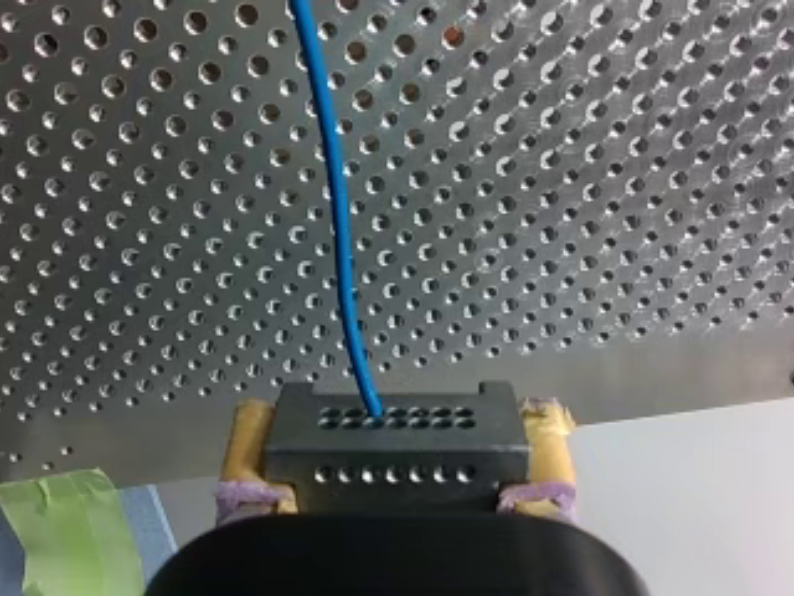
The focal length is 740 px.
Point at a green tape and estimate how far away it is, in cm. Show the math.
Pixel: (63, 510)
Edge pixels: (23, 547), (130, 529)
Apparent size = √((130 - 23)² + (547 - 529)²) = 109 px
Real size ≈ 7.0 cm
Distance = focal length × real size / apparent size = 740 × 7.0 / 109 = 47.5 cm
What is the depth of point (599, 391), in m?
0.433
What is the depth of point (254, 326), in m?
0.385
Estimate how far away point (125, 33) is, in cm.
29.5
